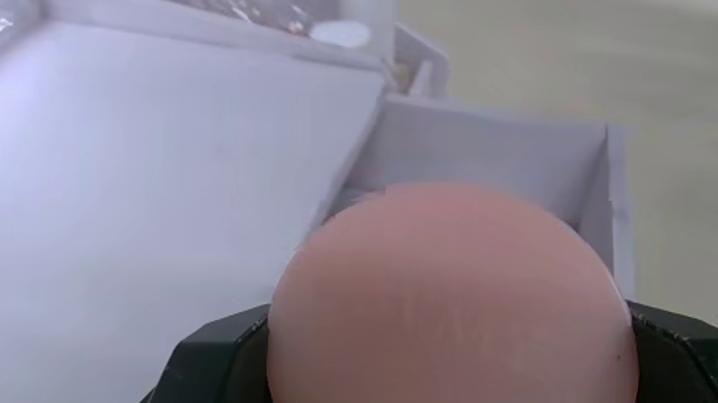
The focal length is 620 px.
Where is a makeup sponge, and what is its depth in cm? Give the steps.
Pixel: (453, 350)
Edges: (268, 361), (635, 361)
Size in the image = 635 - 268 = 367 px
Real size ≈ 5.3 cm
Depth = focal length * real size / size in the image = 620 * 5.3 / 367 = 9.0 cm
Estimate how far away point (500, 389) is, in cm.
8.3
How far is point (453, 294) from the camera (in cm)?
8.8
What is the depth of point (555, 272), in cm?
9.0
